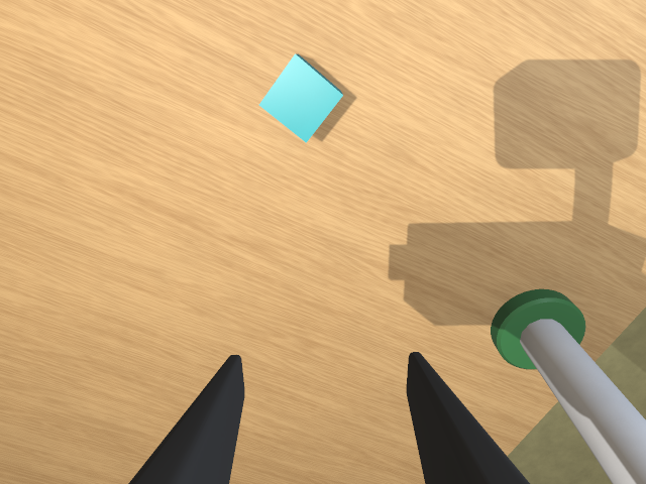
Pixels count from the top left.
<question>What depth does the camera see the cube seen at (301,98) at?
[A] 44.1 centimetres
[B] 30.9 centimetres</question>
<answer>[B] 30.9 centimetres</answer>
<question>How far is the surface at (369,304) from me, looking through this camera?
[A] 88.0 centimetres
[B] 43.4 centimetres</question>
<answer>[B] 43.4 centimetres</answer>
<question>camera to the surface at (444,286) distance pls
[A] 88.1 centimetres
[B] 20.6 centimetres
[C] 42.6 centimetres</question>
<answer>[C] 42.6 centimetres</answer>
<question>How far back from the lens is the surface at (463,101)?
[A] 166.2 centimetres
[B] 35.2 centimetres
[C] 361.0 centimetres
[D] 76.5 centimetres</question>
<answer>[B] 35.2 centimetres</answer>
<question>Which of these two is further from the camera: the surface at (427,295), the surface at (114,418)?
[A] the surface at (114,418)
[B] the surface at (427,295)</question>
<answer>[A] the surface at (114,418)</answer>
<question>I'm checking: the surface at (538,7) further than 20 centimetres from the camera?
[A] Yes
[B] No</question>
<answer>[A] Yes</answer>
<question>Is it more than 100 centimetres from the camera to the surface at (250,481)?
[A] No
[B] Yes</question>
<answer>[A] No</answer>
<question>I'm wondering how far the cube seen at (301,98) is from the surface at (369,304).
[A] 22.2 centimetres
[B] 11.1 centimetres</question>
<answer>[A] 22.2 centimetres</answer>
